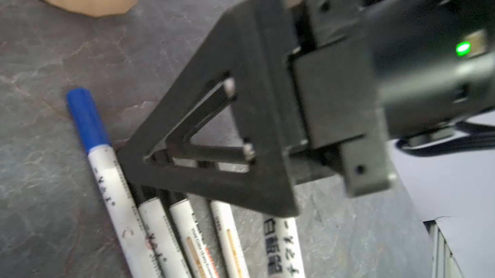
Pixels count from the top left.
<question>How long do you think the blue cap is?
A) 54 millimetres
B) 126 millimetres
C) 35 millimetres
D) 82 millimetres</question>
<answer>C</answer>
<question>What is the depth value of the blue cap?
A) 184 millimetres
B) 260 millimetres
C) 130 millimetres</question>
<answer>C</answer>
